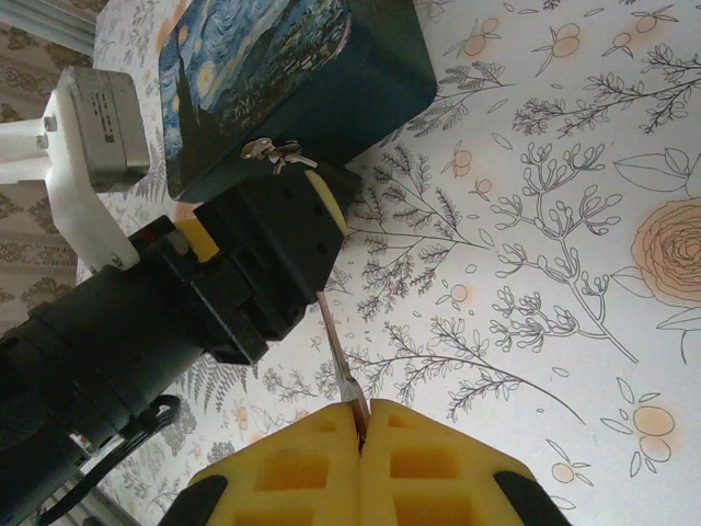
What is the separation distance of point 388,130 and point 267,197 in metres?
0.106

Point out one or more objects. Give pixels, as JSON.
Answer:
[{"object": "key", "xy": [334, 351]}]

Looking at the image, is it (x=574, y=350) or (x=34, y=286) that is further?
(x=34, y=286)

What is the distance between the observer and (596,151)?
0.180m

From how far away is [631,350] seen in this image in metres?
0.165

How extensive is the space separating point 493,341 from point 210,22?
0.821 ft

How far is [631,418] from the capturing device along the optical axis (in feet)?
0.536

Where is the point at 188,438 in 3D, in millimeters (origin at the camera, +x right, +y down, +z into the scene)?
(-151, 161, 389)

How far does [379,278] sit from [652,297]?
0.135 m

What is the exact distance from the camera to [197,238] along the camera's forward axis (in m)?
0.176

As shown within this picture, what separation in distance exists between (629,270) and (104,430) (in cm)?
20.8

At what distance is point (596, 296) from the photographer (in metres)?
0.175

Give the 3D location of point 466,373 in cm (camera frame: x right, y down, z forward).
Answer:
(5.6, 5.5, 21.1)

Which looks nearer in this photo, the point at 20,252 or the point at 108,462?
the point at 108,462

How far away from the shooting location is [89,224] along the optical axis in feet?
0.531

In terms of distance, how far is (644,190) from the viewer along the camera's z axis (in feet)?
0.547

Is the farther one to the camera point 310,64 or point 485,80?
point 485,80

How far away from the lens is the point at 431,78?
230 mm
